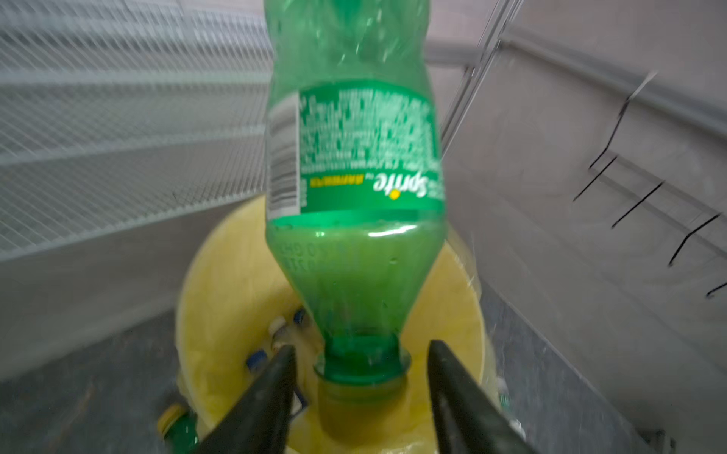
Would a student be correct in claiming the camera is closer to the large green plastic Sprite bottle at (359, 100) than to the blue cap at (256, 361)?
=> yes
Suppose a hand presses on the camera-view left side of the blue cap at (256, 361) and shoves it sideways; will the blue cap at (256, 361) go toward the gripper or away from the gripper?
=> toward the gripper
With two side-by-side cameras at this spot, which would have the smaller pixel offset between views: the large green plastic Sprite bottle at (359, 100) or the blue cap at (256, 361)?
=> the blue cap
